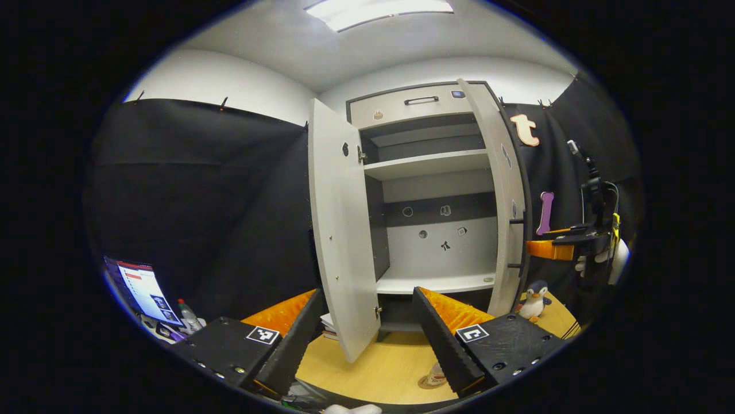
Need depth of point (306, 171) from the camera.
About 106 centimetres

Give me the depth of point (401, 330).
About 51 centimetres

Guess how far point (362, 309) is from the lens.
About 42 centimetres

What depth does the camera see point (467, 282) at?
About 49 centimetres

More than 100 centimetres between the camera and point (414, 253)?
No

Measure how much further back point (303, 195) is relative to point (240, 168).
About 34 centimetres

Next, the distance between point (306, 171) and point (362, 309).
About 93 centimetres

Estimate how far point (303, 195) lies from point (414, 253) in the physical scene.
About 71 centimetres

